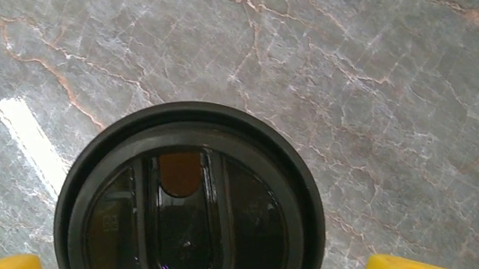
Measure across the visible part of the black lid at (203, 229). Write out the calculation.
Physical size ~ 8.9 cm
Endpoints: (55, 229), (323, 229)
Apparent size = 323 - 55 = 268 px
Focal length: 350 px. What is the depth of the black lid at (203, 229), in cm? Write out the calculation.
Distance from the camera = focal length * physical size / apparent size = 350 * 8.9 / 268 = 11.6 cm
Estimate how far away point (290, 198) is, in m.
0.11
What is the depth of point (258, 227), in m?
0.11
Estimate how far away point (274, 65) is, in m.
0.23
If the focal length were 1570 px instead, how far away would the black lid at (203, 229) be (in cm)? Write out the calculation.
Distance from the camera = focal length * physical size / apparent size = 1570 * 8.9 / 268 = 52.1 cm
